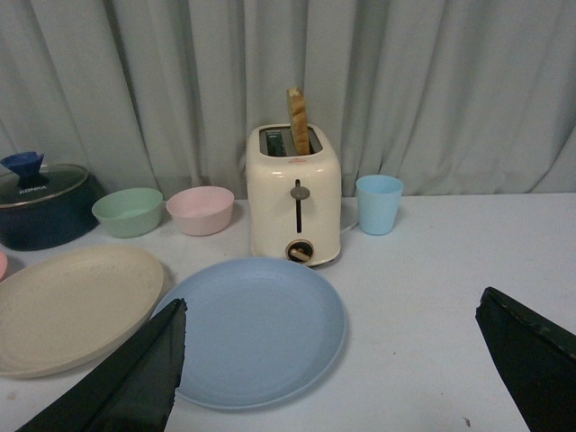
> How far is point 369,77 from me, looking through this camera?
around 0.594m
> Is the beige plate at 73,307 less than 1m out from the lens? (yes/no)
yes
> distance from camera to point 237,298?
around 0.470m
> Does point 39,409 or point 334,36 sit farther from the camera?
point 334,36
> What is the distance between the camera and the blue plate at 256,328?
around 0.426m
> Tell me how far into the scene point 65,15 sits, measured from the camera.
around 0.518m
